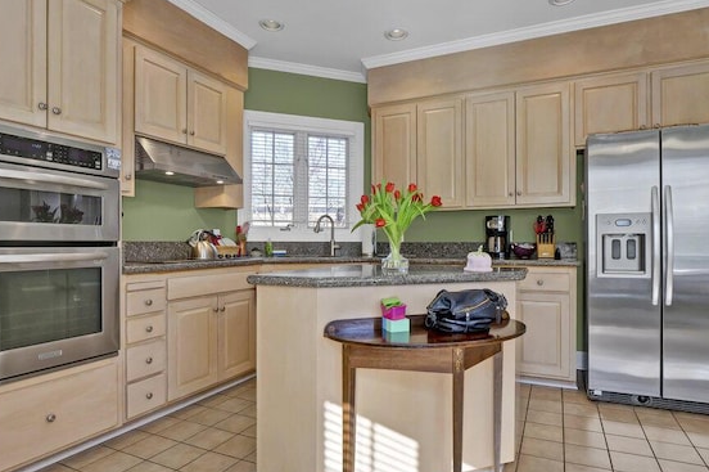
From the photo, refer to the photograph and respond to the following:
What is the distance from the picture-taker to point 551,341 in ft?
10.7

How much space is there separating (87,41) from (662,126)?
3784 millimetres

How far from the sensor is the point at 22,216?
2079 millimetres

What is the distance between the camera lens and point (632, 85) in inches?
128

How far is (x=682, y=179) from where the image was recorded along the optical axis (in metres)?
2.74

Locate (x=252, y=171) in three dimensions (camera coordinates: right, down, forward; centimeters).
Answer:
(-96, -60, 415)

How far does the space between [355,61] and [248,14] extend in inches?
44.6

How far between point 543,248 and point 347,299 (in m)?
2.34

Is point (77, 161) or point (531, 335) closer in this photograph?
point (77, 161)

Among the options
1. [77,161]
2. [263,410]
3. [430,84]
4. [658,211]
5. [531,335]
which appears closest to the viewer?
[263,410]

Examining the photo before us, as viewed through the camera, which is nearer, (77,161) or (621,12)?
(77,161)

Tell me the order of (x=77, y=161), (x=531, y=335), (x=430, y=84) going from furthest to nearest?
(x=430, y=84) → (x=531, y=335) → (x=77, y=161)

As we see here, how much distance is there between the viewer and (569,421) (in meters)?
2.65

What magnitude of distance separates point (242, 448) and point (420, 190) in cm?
258

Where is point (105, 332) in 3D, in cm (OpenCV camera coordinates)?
(-135, 53, 242)

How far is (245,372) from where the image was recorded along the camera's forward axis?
3498mm

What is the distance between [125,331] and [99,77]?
142cm

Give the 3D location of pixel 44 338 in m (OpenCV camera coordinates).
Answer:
(-1.49, 0.50, 2.15)

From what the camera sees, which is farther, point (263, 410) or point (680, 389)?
point (680, 389)

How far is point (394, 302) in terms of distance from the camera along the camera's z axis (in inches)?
67.9

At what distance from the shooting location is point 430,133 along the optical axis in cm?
398

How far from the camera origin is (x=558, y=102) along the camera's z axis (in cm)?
349

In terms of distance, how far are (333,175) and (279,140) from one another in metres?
0.63
